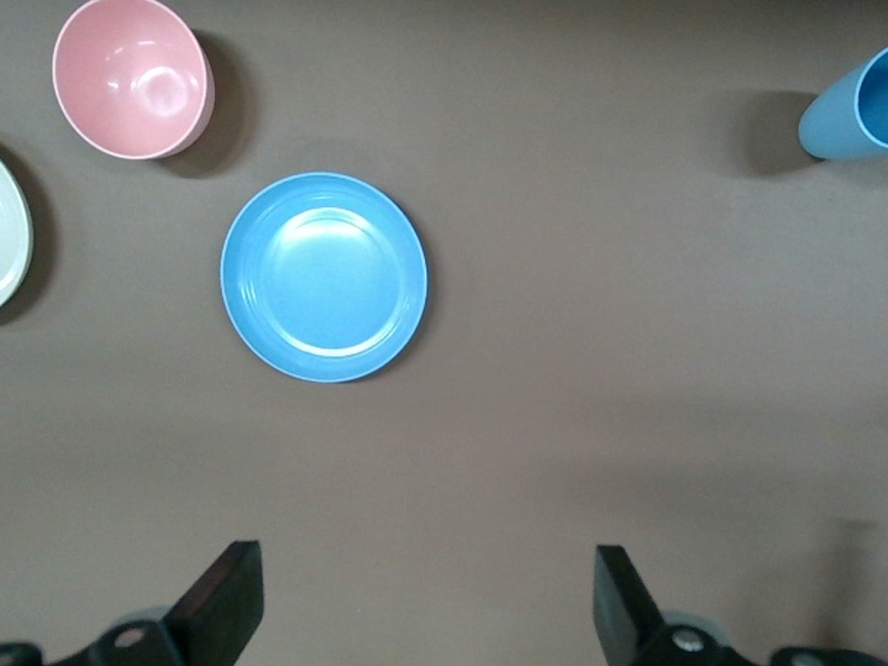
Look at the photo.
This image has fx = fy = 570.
The light blue plate seen at (322, 276), left of the hand or right of it?
Left.
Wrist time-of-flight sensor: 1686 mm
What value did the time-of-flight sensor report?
1686 mm
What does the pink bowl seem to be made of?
Shiny, smooth plastic
Work out how far the light blue plate seen at (322, 276) is from the camera's viewpoint. In inches, please.
21.6in.
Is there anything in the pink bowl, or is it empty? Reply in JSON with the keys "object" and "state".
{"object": "pink bowl", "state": "empty"}
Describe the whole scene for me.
Some simple tableware is spread out on a plain grey-brown surface, including a pink bowl, a blue plate, a blue cup and part of a pale dish at the left edge. Two dark gripper fingers reach in from the bottom corners.
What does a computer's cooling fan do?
It moves air over the hot parts to keep them from overheating.
